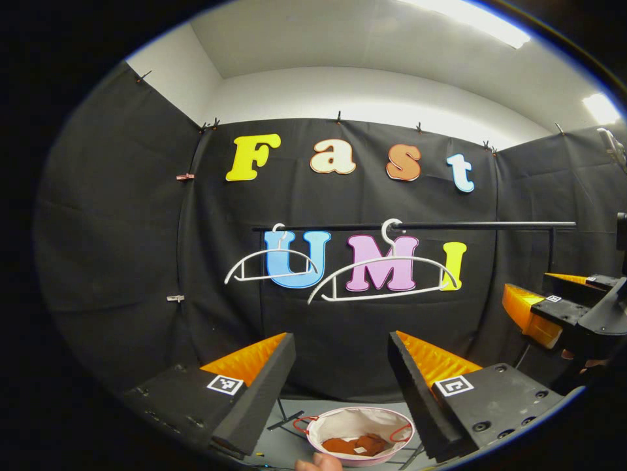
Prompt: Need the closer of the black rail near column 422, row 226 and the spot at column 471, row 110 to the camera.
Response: The black rail near column 422, row 226

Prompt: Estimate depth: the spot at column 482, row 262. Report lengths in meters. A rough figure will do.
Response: Approx. 0.90 meters

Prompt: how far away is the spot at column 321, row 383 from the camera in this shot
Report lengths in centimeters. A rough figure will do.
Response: Approx. 90 centimeters

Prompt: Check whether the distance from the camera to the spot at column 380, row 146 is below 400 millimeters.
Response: No

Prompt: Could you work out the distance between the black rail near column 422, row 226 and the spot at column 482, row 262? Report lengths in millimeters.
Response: Approx. 922 millimeters

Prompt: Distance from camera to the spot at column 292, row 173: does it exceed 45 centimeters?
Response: Yes

